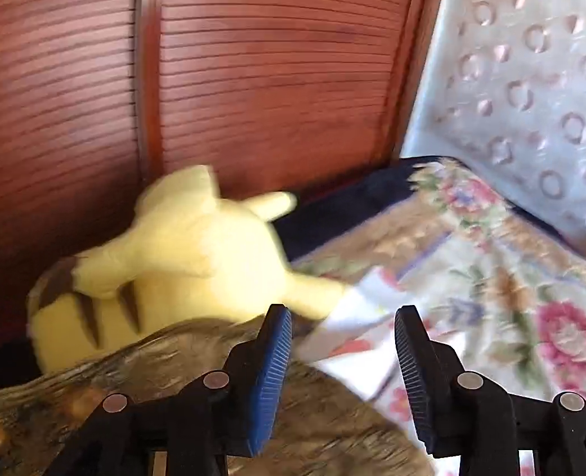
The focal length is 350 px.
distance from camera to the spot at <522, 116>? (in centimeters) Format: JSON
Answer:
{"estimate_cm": 125.2}
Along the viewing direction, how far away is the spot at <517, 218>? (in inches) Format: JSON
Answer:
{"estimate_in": 37.1}
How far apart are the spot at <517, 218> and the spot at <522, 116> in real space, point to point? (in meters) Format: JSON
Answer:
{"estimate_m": 0.658}
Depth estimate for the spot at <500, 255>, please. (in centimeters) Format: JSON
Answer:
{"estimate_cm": 80.0}
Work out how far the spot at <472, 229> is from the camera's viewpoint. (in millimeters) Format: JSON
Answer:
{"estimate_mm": 862}
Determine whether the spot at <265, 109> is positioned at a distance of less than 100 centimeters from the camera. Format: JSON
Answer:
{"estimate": true}
